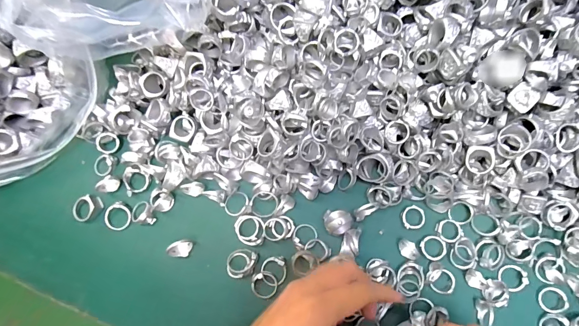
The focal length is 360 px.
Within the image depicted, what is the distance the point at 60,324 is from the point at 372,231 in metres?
1.098

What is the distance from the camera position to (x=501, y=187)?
314 millimetres

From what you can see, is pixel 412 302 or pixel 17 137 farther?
pixel 17 137

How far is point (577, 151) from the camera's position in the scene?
0.298 metres

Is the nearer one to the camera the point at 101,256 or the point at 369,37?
the point at 369,37

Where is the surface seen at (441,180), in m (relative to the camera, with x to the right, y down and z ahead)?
(0.141, 0.016, 0.327)

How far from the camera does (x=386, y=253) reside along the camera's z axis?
0.323m

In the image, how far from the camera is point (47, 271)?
0.338m

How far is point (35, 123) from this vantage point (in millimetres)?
368

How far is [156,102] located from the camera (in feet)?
1.151

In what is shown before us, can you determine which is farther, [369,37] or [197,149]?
[197,149]

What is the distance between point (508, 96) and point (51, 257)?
1.396ft

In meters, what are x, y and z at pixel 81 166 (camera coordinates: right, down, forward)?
(-0.204, 0.003, 0.367)

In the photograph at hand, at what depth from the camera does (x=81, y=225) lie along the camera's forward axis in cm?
34.8

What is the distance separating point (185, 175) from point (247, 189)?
5.8 centimetres

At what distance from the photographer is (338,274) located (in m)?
0.244

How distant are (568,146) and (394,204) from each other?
0.510ft

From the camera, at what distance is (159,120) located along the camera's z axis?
13.76 inches

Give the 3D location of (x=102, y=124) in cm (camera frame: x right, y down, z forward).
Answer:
(-18.7, -3.9, 37.2)

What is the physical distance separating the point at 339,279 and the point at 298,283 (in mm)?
27

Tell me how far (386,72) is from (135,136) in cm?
24.3
